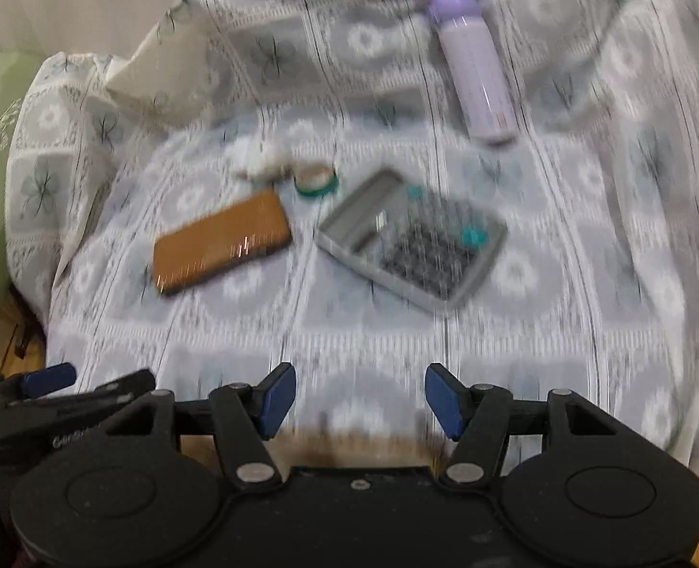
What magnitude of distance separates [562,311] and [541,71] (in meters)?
0.294

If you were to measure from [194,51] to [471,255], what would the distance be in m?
0.449

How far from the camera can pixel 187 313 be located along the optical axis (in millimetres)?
309

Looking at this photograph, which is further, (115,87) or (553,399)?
(115,87)

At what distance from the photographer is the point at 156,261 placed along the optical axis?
335mm

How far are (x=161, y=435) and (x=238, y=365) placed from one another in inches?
8.01

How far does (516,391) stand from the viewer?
0.219 m

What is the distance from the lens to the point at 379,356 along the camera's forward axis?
9.80 inches

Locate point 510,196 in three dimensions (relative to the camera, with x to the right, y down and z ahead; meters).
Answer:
(0.158, -0.087, 0.319)

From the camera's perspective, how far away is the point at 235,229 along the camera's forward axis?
1.111ft

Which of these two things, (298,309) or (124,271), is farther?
(124,271)

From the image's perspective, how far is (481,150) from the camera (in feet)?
1.206

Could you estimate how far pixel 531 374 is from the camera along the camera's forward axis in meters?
0.222

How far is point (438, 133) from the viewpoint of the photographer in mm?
402

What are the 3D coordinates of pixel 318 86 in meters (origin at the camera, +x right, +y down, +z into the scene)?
(-0.042, -0.257, 0.415)

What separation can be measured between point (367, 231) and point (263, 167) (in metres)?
0.155

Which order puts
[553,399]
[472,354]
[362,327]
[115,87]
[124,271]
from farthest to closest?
[115,87], [124,271], [362,327], [472,354], [553,399]

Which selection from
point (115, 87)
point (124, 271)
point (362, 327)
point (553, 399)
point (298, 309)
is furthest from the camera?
point (115, 87)

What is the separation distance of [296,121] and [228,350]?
0.343m

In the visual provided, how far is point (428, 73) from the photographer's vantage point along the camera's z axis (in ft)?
1.243

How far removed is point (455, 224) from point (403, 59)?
0.234 m

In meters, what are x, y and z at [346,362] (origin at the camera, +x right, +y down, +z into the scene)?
(-0.002, 0.056, 0.251)

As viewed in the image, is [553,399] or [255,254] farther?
[255,254]
